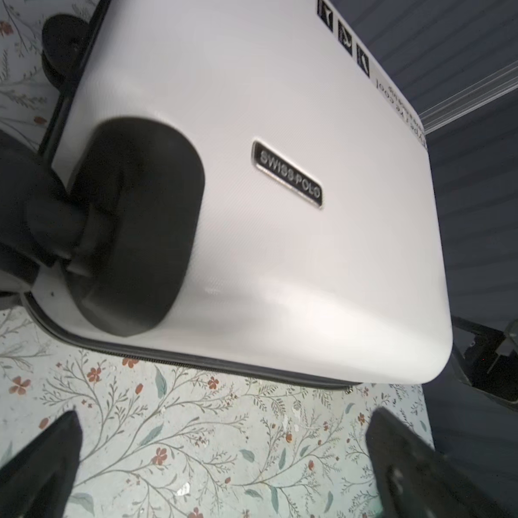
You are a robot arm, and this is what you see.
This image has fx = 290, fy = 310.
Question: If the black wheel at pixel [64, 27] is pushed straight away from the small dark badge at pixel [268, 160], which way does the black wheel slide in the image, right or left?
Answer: Left

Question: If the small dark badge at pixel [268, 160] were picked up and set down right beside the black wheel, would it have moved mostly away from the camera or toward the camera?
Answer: Away from the camera

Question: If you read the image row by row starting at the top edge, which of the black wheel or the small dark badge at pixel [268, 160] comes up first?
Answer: The black wheel

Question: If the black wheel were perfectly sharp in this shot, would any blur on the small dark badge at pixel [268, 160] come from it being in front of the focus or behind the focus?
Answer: In front of the focus

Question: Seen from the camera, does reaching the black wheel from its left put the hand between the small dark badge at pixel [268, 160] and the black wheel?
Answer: No

